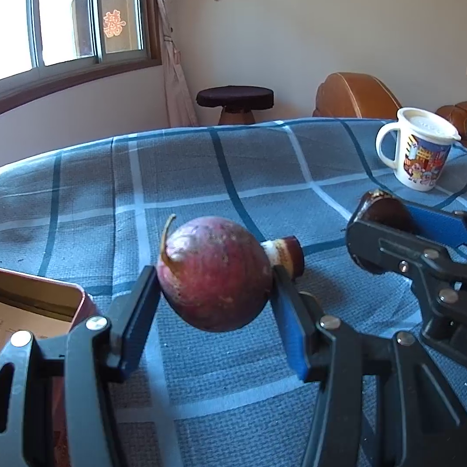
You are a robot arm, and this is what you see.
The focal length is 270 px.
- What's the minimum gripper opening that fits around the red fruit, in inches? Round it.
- 2 inches
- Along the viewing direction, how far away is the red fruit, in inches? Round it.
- 4 inches
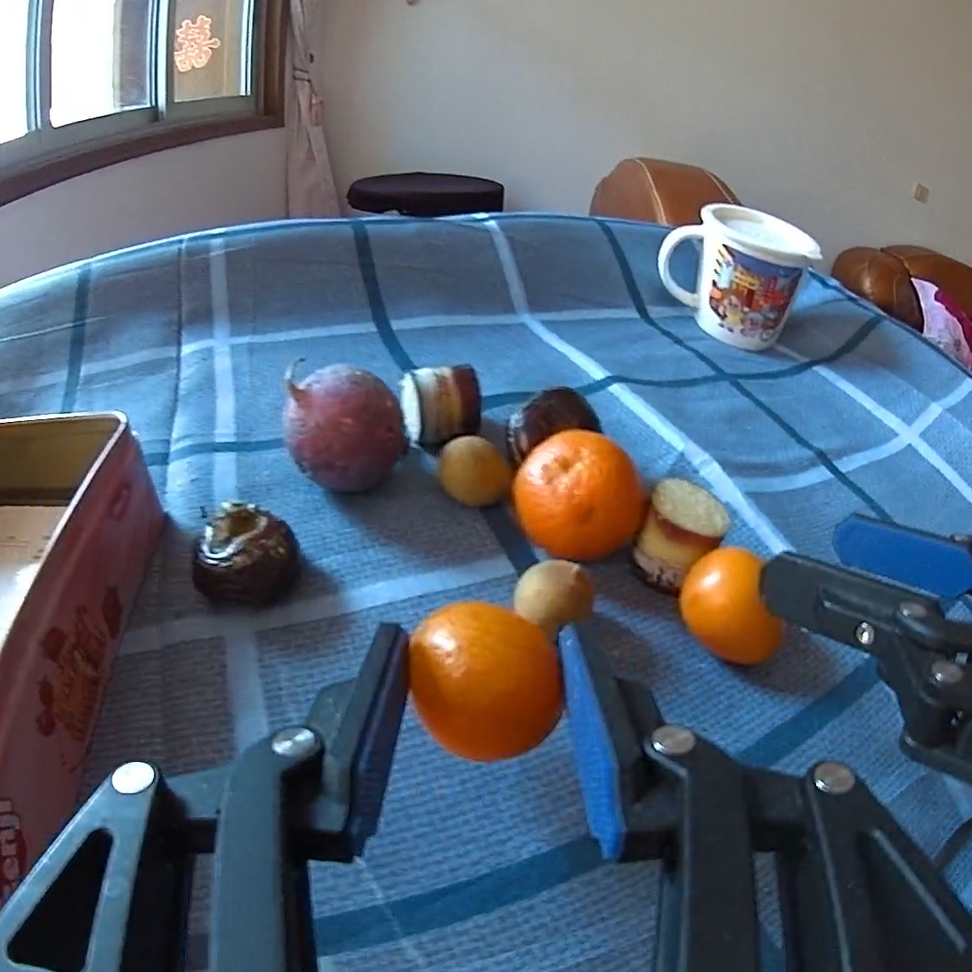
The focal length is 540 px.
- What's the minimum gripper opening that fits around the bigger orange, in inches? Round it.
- 2 inches
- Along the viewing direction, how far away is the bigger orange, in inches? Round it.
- 7 inches
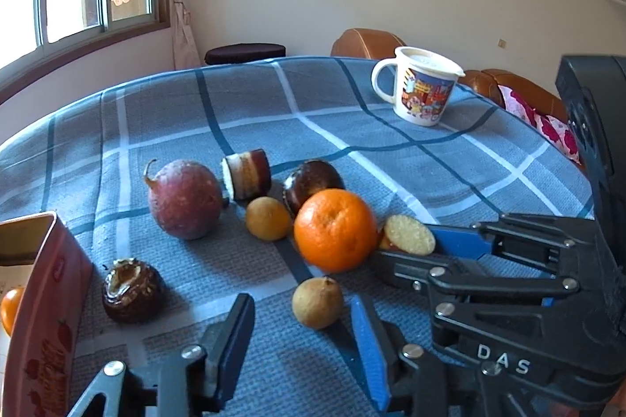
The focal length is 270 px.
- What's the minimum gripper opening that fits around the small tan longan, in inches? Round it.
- 1 inch
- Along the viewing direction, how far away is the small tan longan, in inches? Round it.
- 5 inches
